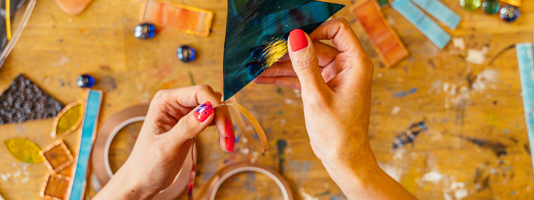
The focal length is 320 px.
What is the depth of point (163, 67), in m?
0.328
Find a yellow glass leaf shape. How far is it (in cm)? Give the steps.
Position in the image: (24, 150)
Edge pixels: (4, 140), (44, 160)
Apparent span = sqrt((44 - 4)^2 + (160 - 140)^2) = 45 px
Physical span ≈ 4.5 cm
Distance from the camera = focal length * physical span / apparent span = 320 * 4.5 / 45 = 32.0 cm
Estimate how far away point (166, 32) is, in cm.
33.0
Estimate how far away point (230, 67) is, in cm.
23.8
